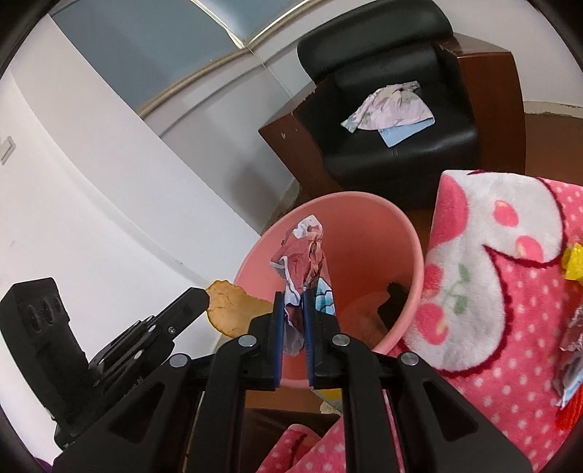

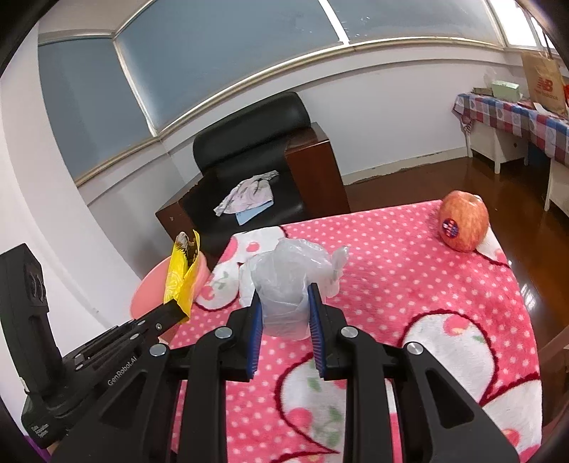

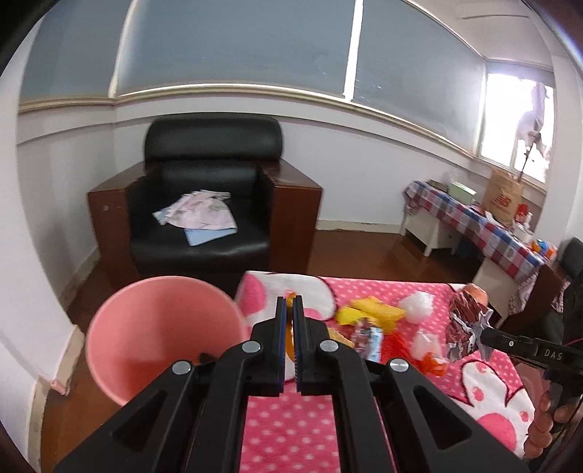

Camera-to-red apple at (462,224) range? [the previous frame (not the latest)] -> 208 millimetres
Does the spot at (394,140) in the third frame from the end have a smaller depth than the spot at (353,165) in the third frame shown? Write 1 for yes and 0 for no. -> 1
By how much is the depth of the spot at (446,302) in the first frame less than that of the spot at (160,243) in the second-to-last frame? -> 1239 millimetres
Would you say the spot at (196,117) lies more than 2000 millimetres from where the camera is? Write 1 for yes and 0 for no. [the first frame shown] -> 0
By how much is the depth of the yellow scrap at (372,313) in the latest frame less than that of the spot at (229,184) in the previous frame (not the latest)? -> 1016 millimetres
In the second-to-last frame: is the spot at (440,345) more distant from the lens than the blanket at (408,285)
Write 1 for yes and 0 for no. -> 0
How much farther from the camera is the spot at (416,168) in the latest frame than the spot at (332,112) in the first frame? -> 818 millimetres
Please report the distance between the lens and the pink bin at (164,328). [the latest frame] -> 331 millimetres
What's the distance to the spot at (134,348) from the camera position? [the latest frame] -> 282 millimetres
